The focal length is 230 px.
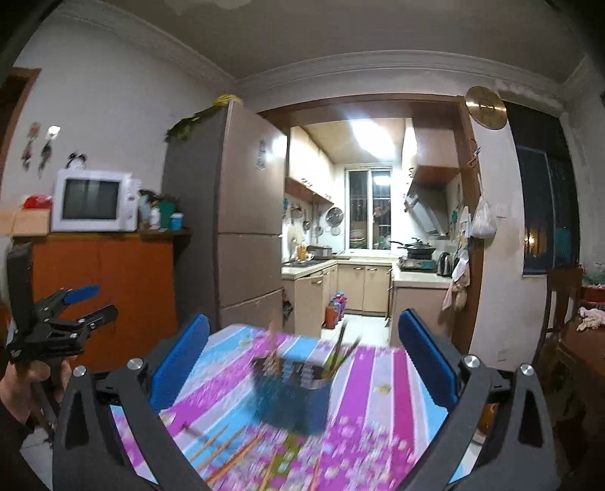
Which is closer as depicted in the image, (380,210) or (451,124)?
(451,124)

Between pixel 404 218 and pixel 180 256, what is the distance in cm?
314.8

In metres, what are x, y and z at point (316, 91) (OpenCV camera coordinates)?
(0.100, -1.216, 1.479)

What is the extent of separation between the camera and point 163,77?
41.38 inches

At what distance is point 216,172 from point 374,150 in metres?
2.59

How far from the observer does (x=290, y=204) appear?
9.918 feet

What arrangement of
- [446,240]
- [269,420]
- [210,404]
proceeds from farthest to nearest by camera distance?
[446,240] → [210,404] → [269,420]

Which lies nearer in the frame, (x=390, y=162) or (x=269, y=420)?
(x=269, y=420)

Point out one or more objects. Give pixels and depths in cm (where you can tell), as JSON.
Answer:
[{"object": "dark blue mesh utensil holder", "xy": [291, 396]}, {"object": "tall brown fridge", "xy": [235, 208], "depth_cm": 107.6}, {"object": "orange cabinet", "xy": [114, 283], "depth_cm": 71.2}, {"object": "white microwave", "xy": [94, 200]}]

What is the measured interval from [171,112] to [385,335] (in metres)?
2.96

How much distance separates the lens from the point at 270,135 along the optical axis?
50.68 inches

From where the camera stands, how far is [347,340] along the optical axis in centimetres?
233.9

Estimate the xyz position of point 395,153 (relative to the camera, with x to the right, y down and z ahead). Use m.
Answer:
(1.315, -1.374, 2.932)

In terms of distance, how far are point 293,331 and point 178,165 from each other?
1.58 metres

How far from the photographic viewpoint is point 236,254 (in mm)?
1099

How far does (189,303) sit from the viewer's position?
1.11 meters

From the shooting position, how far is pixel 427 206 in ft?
6.64

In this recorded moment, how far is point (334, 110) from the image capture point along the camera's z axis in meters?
1.51
